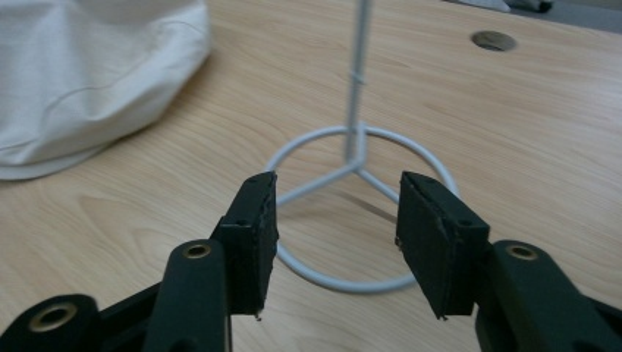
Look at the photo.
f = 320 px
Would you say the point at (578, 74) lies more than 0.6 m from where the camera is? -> Nope.
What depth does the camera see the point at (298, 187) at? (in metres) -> 0.211 m.
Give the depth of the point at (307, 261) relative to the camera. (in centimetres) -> 18.8 cm.
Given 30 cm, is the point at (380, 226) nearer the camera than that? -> Yep.
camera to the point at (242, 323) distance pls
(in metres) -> 0.167 m.
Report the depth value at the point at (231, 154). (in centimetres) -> 24.8 cm.
